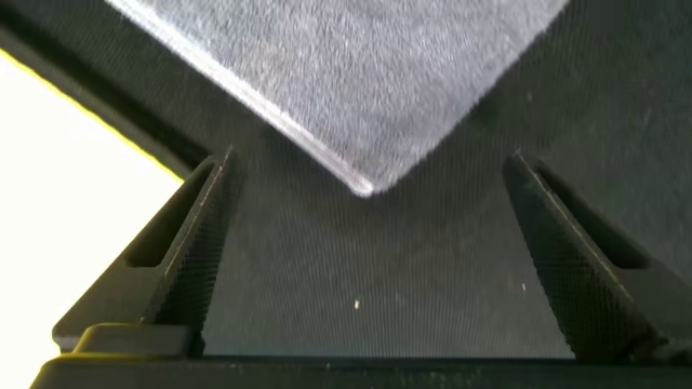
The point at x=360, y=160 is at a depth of 13 cm.
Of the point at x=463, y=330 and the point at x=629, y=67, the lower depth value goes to the point at x=629, y=67.
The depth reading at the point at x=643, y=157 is 13 cm.
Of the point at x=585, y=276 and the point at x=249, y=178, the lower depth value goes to the point at x=585, y=276.
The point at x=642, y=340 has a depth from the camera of 7 cm.
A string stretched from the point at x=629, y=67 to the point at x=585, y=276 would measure 8 cm.
